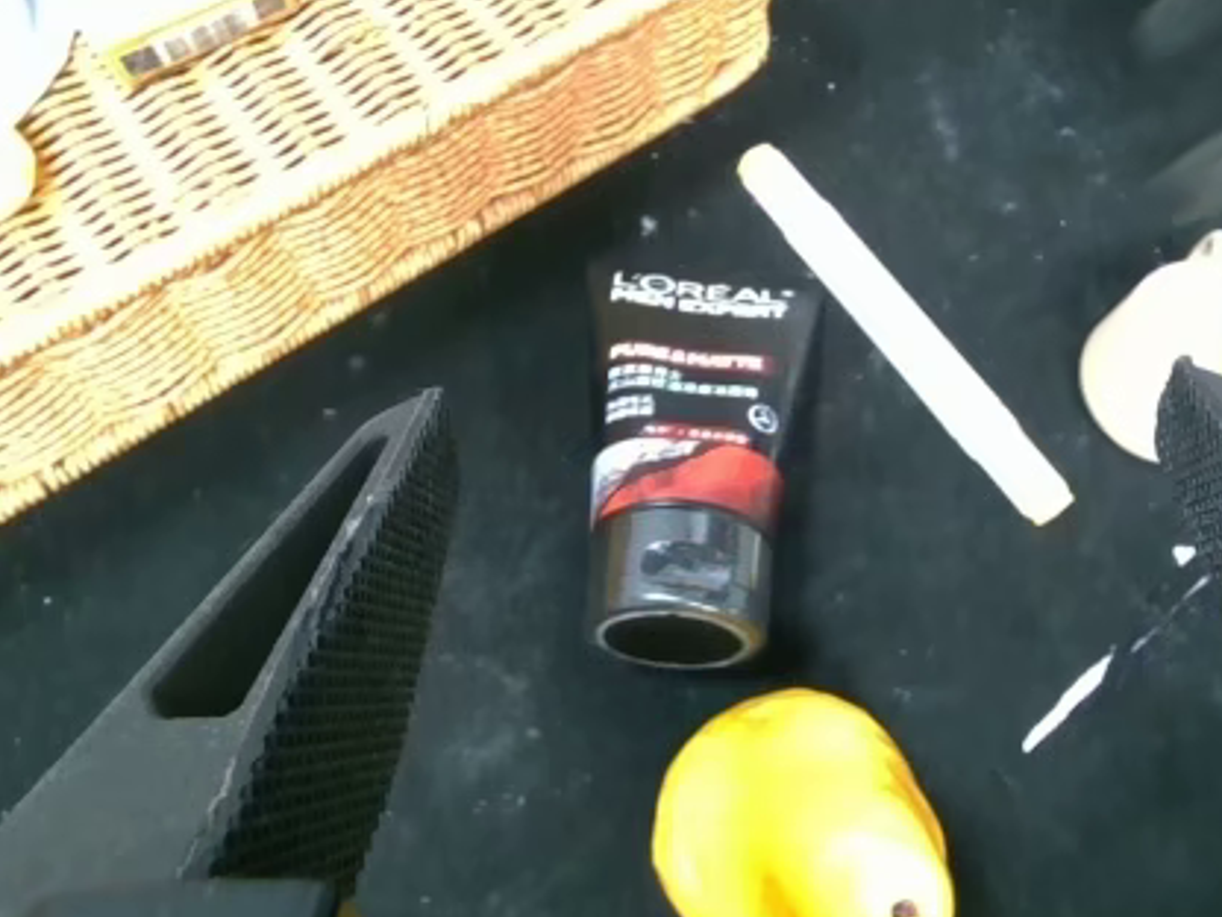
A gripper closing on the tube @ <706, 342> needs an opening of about 50 mm.
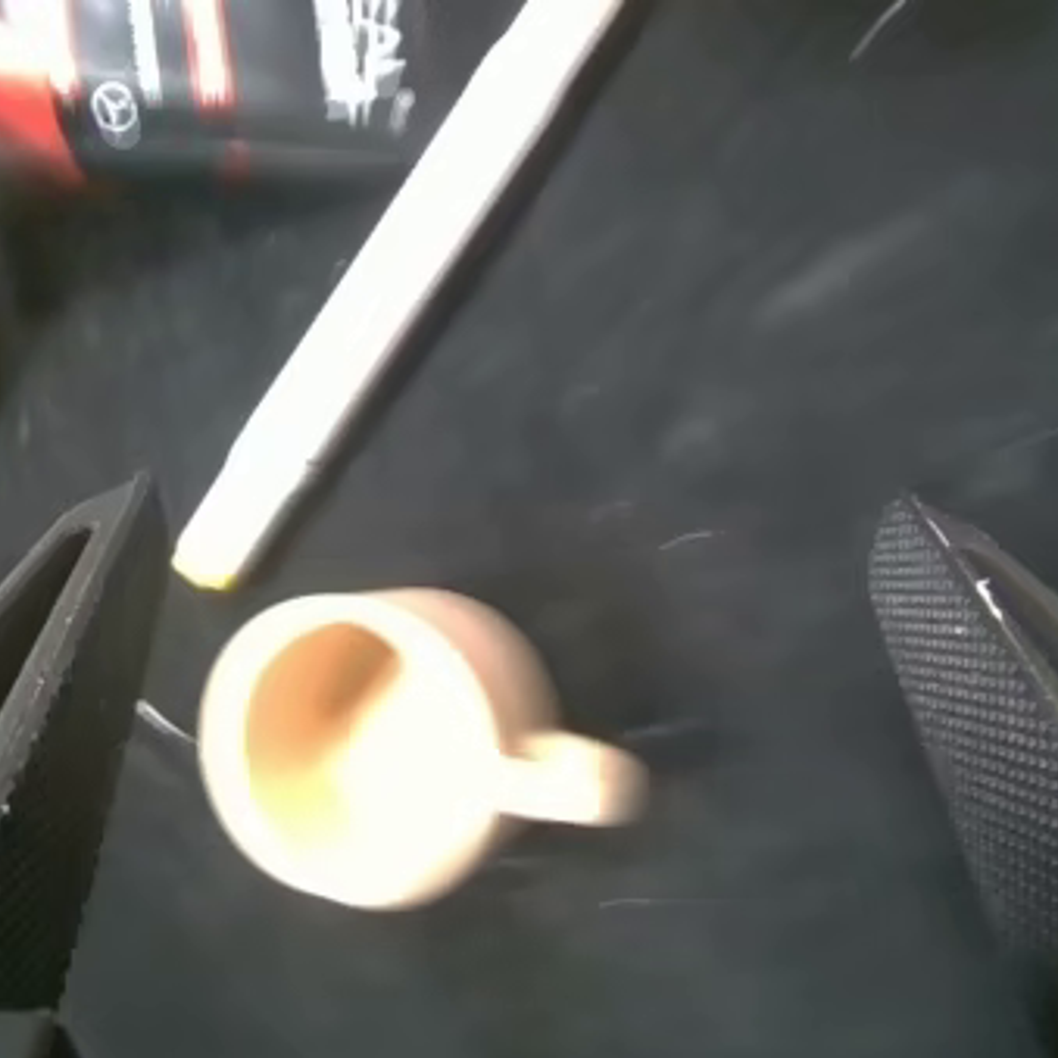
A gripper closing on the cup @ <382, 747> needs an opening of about 67 mm.
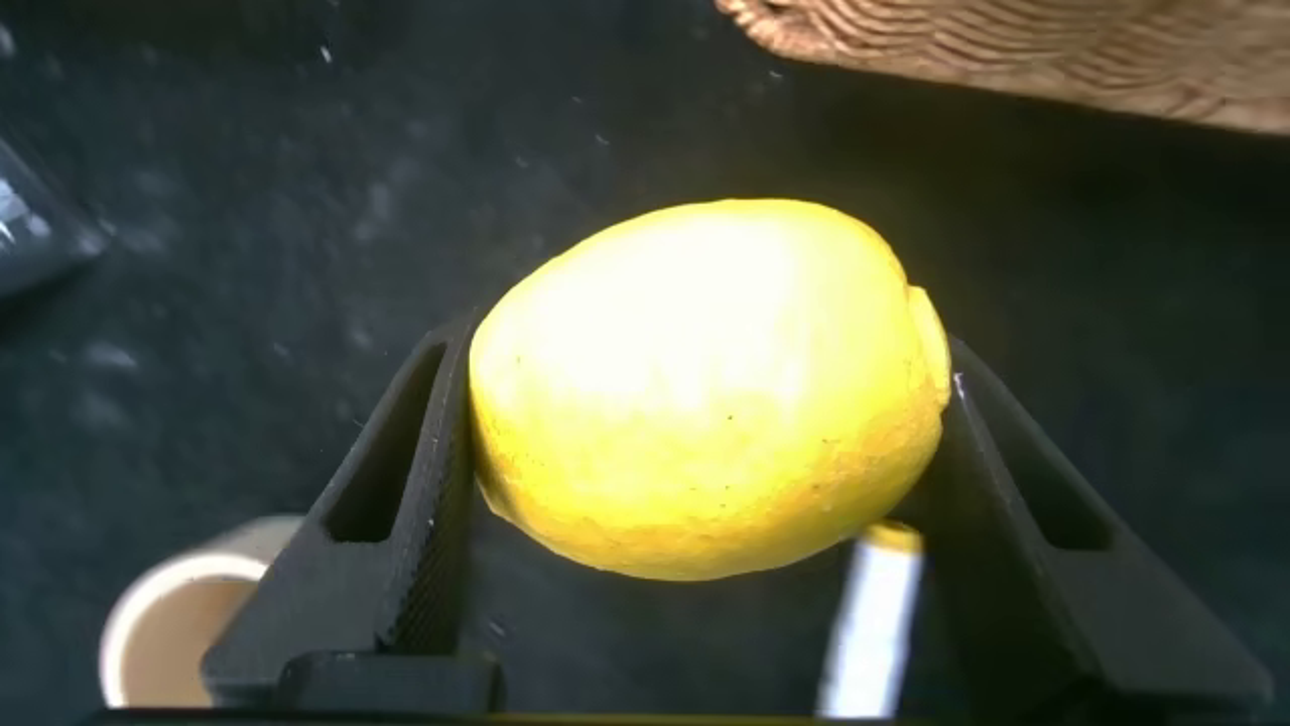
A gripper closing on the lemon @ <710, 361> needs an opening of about 72 mm.
